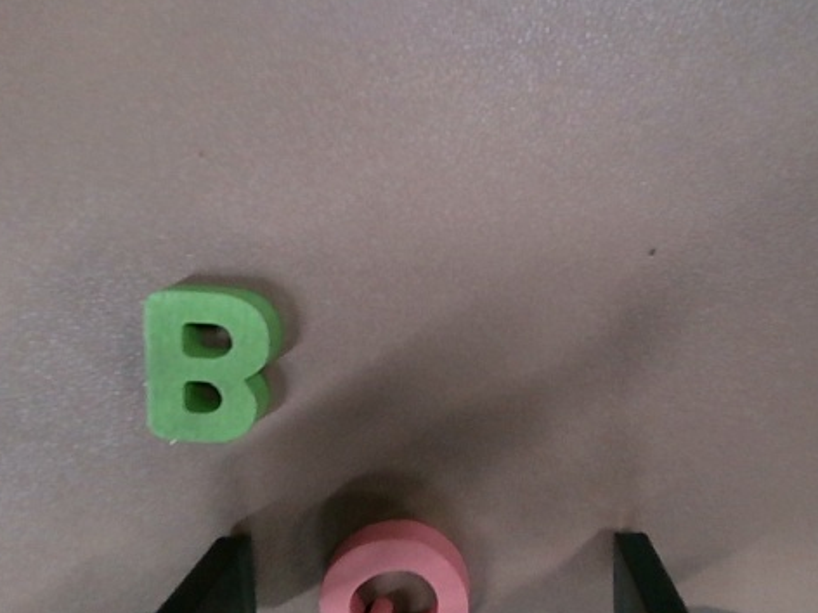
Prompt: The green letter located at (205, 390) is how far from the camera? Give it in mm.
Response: 140 millimeters

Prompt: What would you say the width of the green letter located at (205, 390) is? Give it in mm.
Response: 24 millimeters

